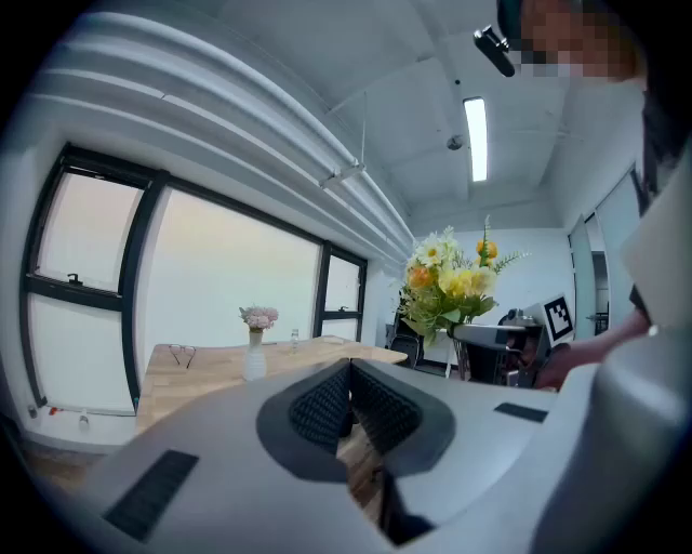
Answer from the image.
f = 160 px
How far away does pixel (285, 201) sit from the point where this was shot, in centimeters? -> 116.0 cm
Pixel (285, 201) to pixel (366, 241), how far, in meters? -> 1.187 m
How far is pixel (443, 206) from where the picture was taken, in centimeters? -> 287.0 cm
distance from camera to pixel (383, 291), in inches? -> 99.2 in
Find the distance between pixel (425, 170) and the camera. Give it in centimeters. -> 224.6 cm
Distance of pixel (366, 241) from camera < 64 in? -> No
